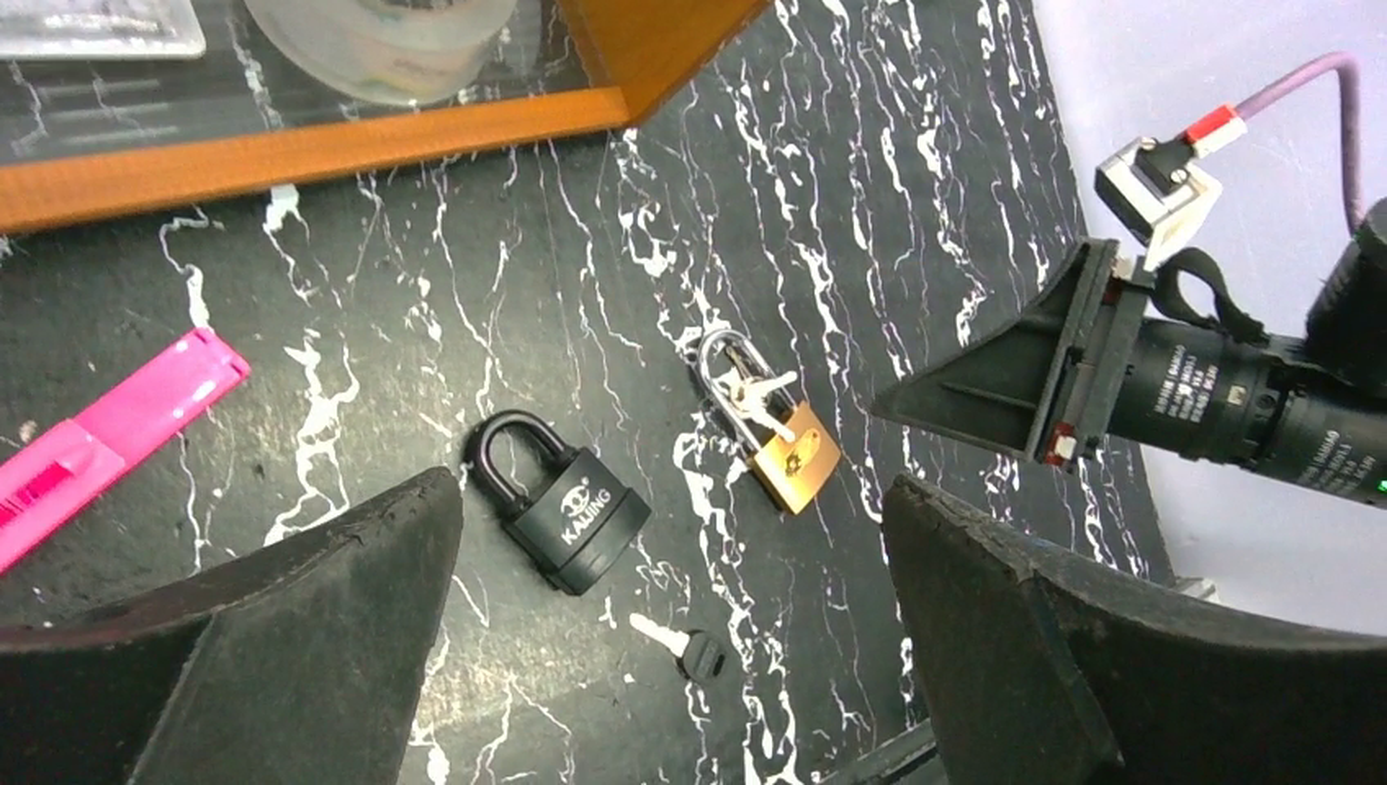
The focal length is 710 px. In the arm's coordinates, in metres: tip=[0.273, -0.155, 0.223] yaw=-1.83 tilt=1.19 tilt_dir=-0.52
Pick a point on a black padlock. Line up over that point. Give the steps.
Black padlock: pixel (574, 527)
Where the gripper would land: (421, 528)
Error right in the picture ≈ 0.063 m
Error up in the picture ≈ 0.001 m
Picture right, in the arm's axes = (cos(yaw), sin(yaw)) = (cos(-1.83), sin(-1.83)) = (-0.256, -0.967)
Picture up, in the arm's axes = (-sin(yaw), cos(yaw)) = (0.967, -0.256)
Move = error right · picture right + error up · picture up = 0.063 · (-0.256, -0.967) + 0.001 · (0.967, -0.256) = (-0.015, -0.061) m
New position = tip + move = (0.273, -0.155) + (-0.015, -0.061) = (0.258, -0.216) m
Distance to move = √((-0.015)² + (-0.061)²) = 0.063 m
Lined up to begin with (within 0.02 m)? 0.063 ≥ 0.02, so no
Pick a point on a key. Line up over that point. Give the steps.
Key: pixel (700, 654)
Where the gripper would land: (421, 528)
Error right in the picture ≈ 0.150 m
Error up in the picture ≈ -0.062 m
Picture right, in the arm's axes = (cos(yaw), sin(yaw)) = (cos(-1.83), sin(-1.83)) = (-0.256, -0.967)
Picture up, in the arm's axes = (-sin(yaw), cos(yaw)) = (0.967, -0.256)
Move = error right · picture right + error up · picture up = 0.150 · (-0.256, -0.967) + (-0.062) · (0.967, -0.256) = (-0.098, -0.129) m
New position = tip + move = (0.273, -0.155) + (-0.098, -0.129) = (0.175, -0.284) m
Distance to move = √((-0.098)² + (-0.129)²) = 0.162 m
Lined up to begin with (within 0.02 m)? 0.162 ≥ 0.02, so no
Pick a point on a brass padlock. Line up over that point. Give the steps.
Brass padlock: pixel (792, 465)
Where the gripper would land: (421, 528)
Error right in the picture ≈ 0.207 m
Error up in the picture ≈ 0.043 m
Picture right, in the arm's axes = (cos(yaw), sin(yaw)) = (cos(-1.83), sin(-1.83)) = (-0.256, -0.967)
Picture up, in the arm's axes = (-sin(yaw), cos(yaw)) = (0.967, -0.256)
Move = error right · picture right + error up · picture up = 0.207 · (-0.256, -0.967) + 0.043 · (0.967, -0.256) = (-0.011, -0.211) m
New position = tip + move = (0.273, -0.155) + (-0.011, -0.211) = (0.262, -0.366) m
Distance to move = √((-0.011)² + (-0.211)²) = 0.211 m
Lined up to begin with (within 0.02 m)? 0.211 ≥ 0.02, so no
